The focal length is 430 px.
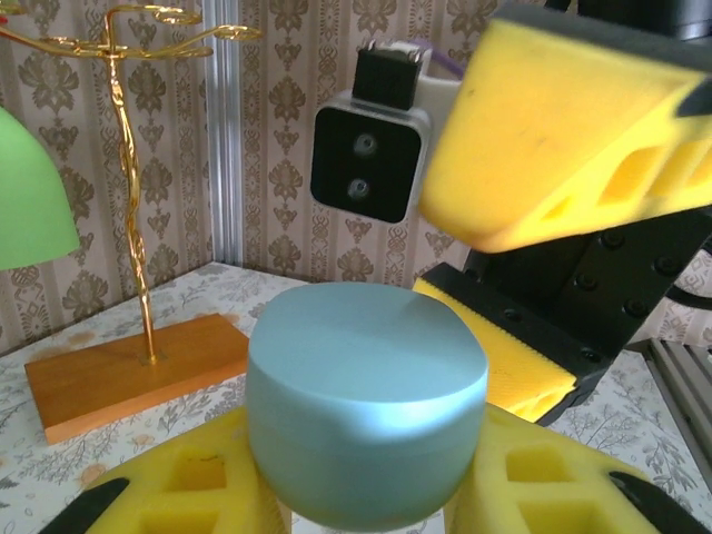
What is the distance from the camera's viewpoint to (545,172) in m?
0.060

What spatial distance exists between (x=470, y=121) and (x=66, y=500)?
39.5 centimetres

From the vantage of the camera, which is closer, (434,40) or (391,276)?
(434,40)

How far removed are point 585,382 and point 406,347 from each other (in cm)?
8.6

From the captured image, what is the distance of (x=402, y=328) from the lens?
7.6cm

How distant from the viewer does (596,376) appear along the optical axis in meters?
0.131

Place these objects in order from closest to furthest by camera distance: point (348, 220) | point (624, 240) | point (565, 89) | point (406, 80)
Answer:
point (565, 89), point (624, 240), point (406, 80), point (348, 220)

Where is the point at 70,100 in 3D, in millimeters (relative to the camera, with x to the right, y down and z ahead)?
(-348, -201, 516)

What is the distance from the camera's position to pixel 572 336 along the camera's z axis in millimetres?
142

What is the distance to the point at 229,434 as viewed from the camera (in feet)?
0.231

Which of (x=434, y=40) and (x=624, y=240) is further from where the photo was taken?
(x=434, y=40)

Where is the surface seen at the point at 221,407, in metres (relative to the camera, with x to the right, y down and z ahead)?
(-0.136, 0.138, 0.426)

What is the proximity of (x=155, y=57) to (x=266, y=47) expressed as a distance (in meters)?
0.373

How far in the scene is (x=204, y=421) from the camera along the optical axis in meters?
0.407

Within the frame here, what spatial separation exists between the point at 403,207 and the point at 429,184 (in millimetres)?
103

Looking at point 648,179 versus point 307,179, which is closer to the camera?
point 648,179

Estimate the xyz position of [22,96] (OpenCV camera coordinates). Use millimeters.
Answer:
(-367, -187, 467)

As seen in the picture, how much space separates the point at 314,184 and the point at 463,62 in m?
0.533

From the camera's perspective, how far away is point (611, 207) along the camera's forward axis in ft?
0.222

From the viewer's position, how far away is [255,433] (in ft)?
0.205

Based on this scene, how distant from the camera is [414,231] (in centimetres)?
71.0

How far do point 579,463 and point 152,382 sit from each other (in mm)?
446

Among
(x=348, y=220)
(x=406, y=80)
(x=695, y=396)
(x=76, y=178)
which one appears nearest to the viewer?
(x=406, y=80)
